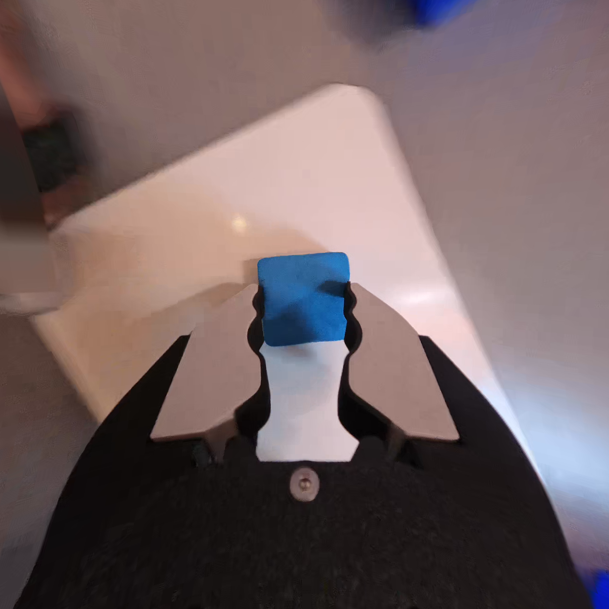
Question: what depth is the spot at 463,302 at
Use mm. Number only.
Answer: 170

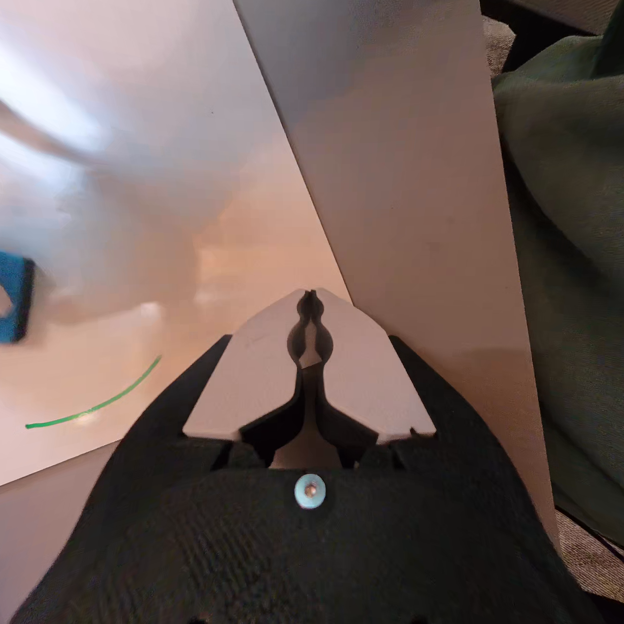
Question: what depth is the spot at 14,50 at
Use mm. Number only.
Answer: 160

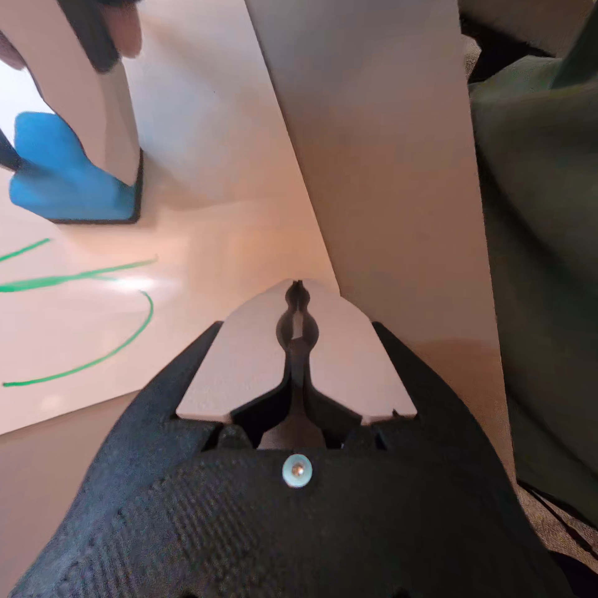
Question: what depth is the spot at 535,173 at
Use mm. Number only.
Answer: 143

